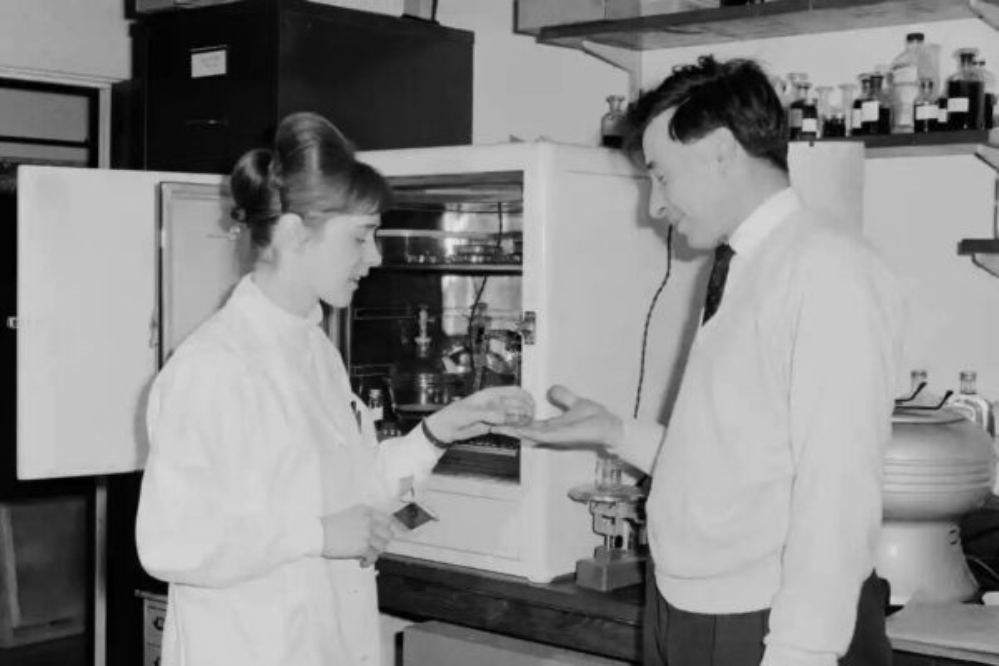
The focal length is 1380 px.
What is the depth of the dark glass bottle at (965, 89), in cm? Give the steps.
Endpoints: (965, 48), (965, 129)
True size: about 14.4 cm
Size in the image = 129 - 48 = 81 px
Distance from the camera = focal length * true size / size in the image = 1380 * 14.4 / 81 = 245.3 cm
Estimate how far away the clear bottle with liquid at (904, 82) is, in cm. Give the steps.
Endpoints: (908, 33), (901, 132)
True size: about 18.4 cm
Size in the image = sqrt((908 - 901)^2 + (132 - 33)^2) = 99 px
Distance from the camera = focal length * true size / size in the image = 1380 * 18.4 / 99 = 256.5 cm
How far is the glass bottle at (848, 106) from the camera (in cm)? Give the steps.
Endpoints: (844, 82), (849, 136)
True size: about 10.5 cm
Size in the image = sqrt((849 - 844)^2 + (136 - 82)^2) = 54 px
Distance from the camera = focal length * true size / size in the image = 1380 * 10.5 / 54 = 268.3 cm
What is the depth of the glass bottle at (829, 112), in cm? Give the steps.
Endpoints: (831, 85), (832, 138)
True size: about 10.3 cm
Size in the image = sqrt((832 - 831)^2 + (138 - 85)^2) = 53 px
Distance from the camera = focal length * true size / size in the image = 1380 * 10.3 / 53 = 268.2 cm
